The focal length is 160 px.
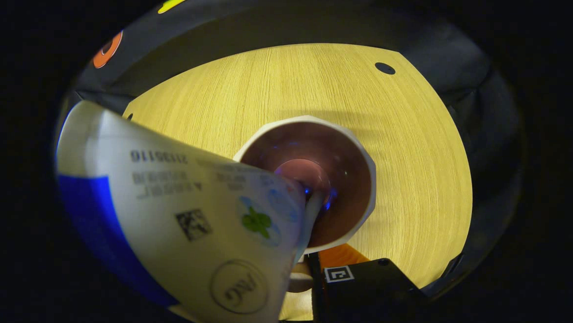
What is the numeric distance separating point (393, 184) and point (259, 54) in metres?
0.636

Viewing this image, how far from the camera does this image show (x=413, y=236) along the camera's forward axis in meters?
0.237

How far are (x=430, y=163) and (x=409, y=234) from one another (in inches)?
8.55

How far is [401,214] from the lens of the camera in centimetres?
26.7

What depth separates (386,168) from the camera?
0.985ft

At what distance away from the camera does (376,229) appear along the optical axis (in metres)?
0.267

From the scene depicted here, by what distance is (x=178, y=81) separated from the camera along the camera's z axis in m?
0.474

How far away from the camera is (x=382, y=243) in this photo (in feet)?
0.821

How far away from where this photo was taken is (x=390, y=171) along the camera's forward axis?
29.8 cm

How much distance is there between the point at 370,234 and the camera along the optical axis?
0.267 m

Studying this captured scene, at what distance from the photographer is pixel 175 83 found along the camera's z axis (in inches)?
18.58

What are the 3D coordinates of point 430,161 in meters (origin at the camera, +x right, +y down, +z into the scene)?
(0.379, -0.001, 0.285)

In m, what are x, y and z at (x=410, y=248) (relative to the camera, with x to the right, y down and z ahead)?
(0.292, 0.238, 0.229)

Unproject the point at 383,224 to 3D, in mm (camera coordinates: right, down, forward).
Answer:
(208, 156, 267)
